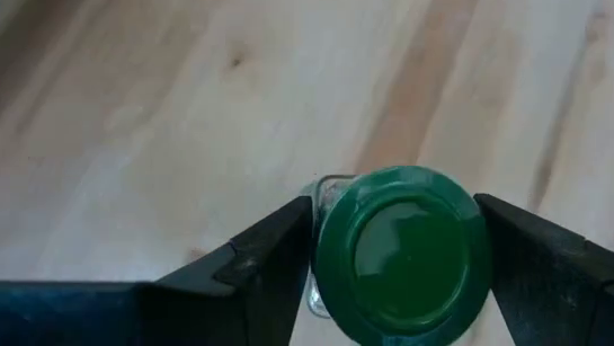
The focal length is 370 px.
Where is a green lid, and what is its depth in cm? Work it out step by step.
Position in the image: (401, 266)
Endpoints: (316, 255), (489, 255)
Apparent size = 489 − 316 = 173 px
Actual size ≈ 4.1 cm
Depth = focal length × actual size ÷ apparent size = 370 × 4.1 ÷ 173 = 8.8 cm
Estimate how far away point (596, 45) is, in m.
0.258
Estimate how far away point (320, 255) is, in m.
0.084
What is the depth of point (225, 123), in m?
0.183
